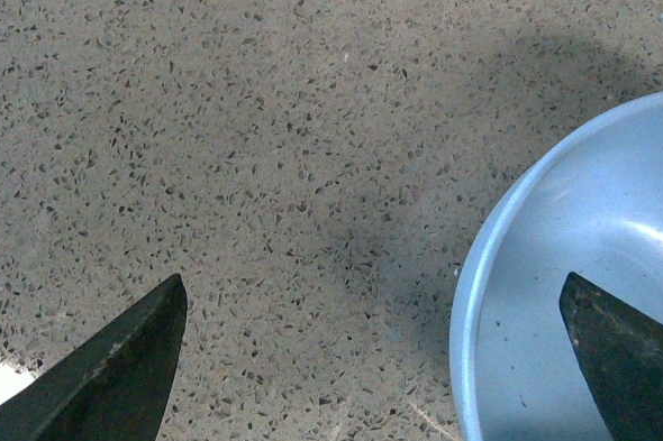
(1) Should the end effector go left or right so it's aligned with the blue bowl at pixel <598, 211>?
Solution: right
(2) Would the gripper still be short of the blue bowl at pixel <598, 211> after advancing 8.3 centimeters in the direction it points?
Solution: no
